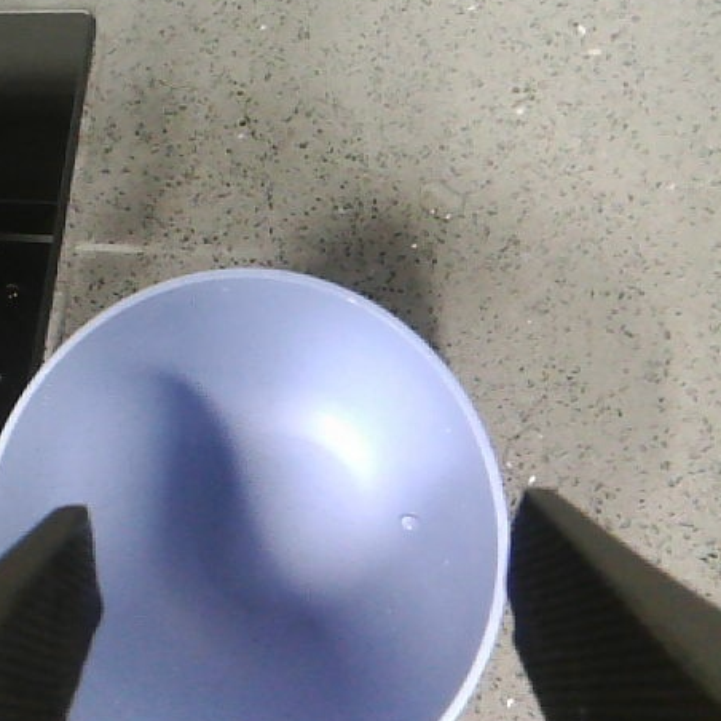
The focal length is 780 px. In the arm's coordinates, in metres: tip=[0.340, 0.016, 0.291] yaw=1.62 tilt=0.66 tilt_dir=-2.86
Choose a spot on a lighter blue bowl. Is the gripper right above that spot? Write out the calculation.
Lighter blue bowl: pixel (276, 458)
Where the gripper would land: (391, 558)
Gap right in the picture ≈ -0.040 m
Gap up in the picture ≈ 0.035 m
Picture right, in the arm's axes = (cos(yaw), sin(yaw)) = (cos(1.62), sin(1.62)) = (-0.049, 0.999)
Picture up, in the arm's axes = (-sin(yaw), cos(yaw)) = (-0.999, -0.049)
Move = gap right * picture right + gap up * picture up = -0.040 * (-0.049, 0.999) + 0.035 * (-0.999, -0.049) = (-0.033, -0.042) m
New position = tip + move = (0.340, 0.016) + (-0.033, -0.042) = (0.307, -0.026) m
Length of the move = sqrt((-0.033)^2 + (-0.042)^2) = 0.053 m
Lined up (within 0.02 m)? 0.053 >= 0.02, so no
